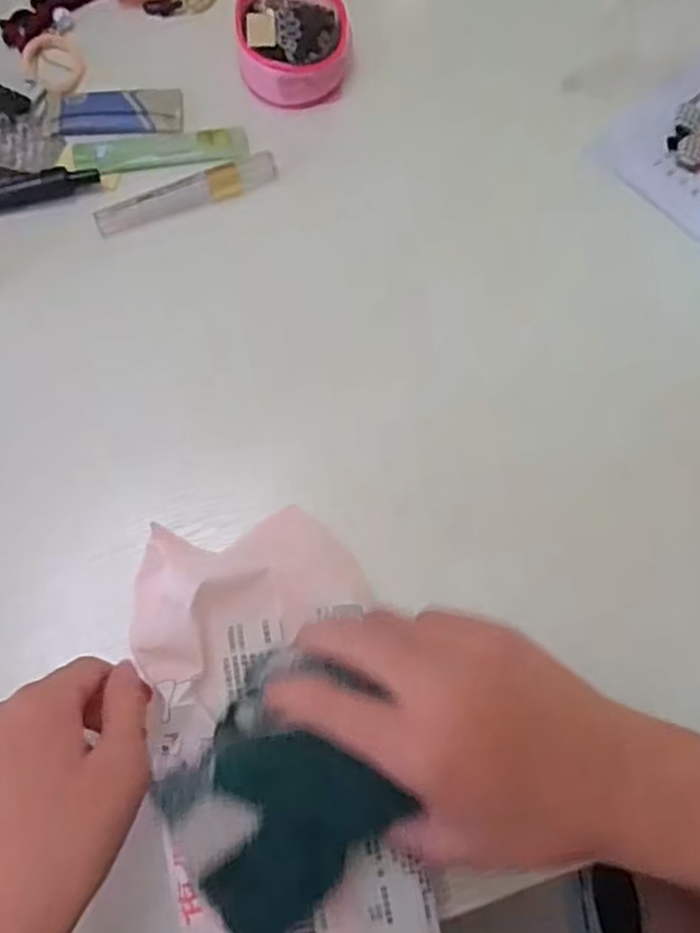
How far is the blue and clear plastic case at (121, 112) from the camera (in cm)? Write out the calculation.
Opposite edges: (57, 116), (184, 109)
Actual size ≈ 8.7 cm
Size in pixels = sqrt((184 - 57)^2 + (116 - 109)^2) = 127 px
Focal length ≈ 730 px
Distance from the camera = focal length * actual size / size in pixels = 730 * 8.7 / 127 = 50.0 cm
